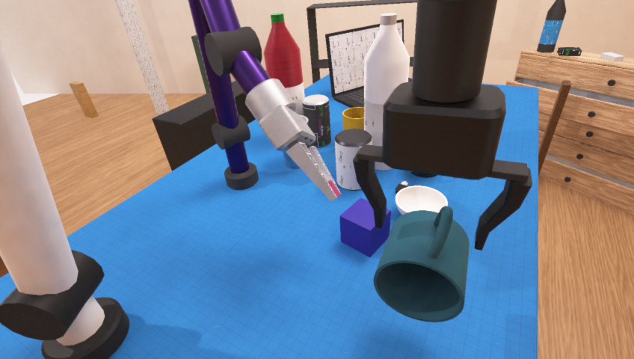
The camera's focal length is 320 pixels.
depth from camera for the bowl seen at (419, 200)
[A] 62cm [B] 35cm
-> [A] 62cm
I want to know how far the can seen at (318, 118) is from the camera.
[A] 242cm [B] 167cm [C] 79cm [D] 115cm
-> [C] 79cm
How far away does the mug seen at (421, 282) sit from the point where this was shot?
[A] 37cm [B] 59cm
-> [A] 37cm
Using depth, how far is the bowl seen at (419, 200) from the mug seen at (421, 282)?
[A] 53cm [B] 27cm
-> [B] 27cm
